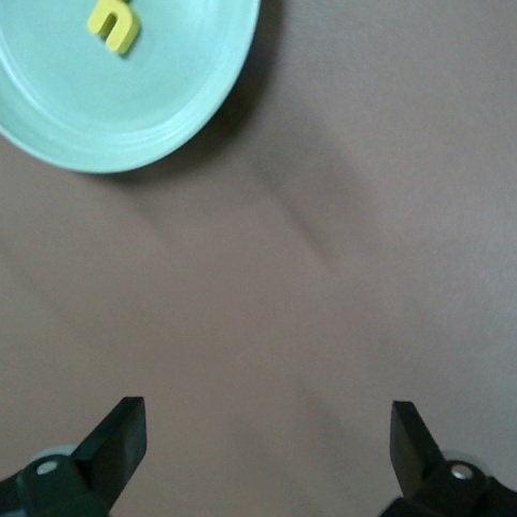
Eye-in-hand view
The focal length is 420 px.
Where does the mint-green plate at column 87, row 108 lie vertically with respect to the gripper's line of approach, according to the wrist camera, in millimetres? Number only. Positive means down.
-148
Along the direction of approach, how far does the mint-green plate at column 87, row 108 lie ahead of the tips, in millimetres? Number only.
101
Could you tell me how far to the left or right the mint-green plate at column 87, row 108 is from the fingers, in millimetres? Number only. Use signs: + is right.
-116
